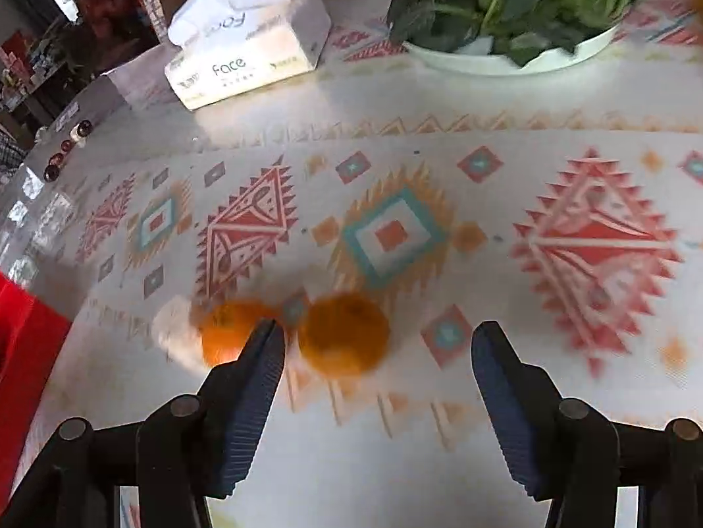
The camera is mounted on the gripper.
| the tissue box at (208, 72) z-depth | 31.3 cm |
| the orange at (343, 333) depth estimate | 13.3 cm |
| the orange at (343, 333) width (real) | 3.3 cm |
